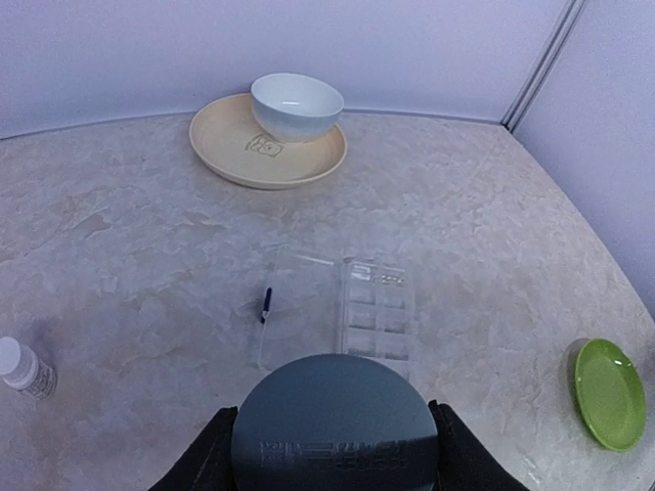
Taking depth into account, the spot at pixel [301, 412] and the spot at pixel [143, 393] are 0.22 metres apart.
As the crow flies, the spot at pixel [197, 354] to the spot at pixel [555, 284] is 0.45 metres.
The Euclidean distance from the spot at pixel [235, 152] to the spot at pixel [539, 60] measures 0.69 metres.
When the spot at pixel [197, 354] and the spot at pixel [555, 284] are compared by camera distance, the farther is the spot at pixel [555, 284].
